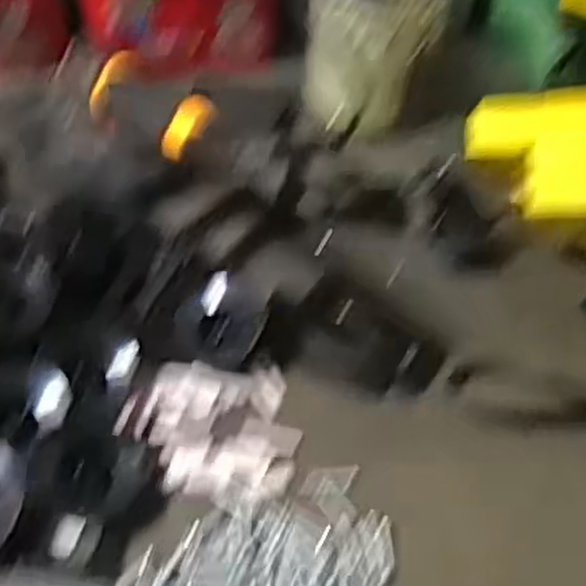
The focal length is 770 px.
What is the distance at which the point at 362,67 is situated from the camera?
477 mm

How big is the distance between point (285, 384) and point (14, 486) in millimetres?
139

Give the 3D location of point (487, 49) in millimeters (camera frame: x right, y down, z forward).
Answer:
(145, -182, 584)

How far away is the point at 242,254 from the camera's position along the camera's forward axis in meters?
0.441

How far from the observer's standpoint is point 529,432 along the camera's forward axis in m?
0.389

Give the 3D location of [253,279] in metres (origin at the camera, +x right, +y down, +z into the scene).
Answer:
(-0.022, -0.008, 0.425)

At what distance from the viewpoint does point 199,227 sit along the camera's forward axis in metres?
0.450

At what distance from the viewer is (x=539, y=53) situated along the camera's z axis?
53.4cm

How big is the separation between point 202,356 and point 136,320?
0.039 metres

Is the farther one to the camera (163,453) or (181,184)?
(181,184)

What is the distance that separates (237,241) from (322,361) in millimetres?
92

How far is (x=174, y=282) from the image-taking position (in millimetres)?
417

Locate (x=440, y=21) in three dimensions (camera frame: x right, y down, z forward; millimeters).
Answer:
(93, -173, 495)

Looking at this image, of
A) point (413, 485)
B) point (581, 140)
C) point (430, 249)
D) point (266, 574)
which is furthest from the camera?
point (430, 249)

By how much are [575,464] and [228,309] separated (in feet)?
0.613

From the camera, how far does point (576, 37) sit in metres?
0.509

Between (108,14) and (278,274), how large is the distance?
0.230 meters

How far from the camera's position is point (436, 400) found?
39.9cm

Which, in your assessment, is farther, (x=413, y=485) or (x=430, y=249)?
(x=430, y=249)

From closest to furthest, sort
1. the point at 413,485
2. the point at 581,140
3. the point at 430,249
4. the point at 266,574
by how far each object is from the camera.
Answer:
the point at 266,574 → the point at 413,485 → the point at 581,140 → the point at 430,249

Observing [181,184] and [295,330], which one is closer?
[295,330]

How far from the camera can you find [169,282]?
416 millimetres

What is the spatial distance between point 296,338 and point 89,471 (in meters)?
0.129
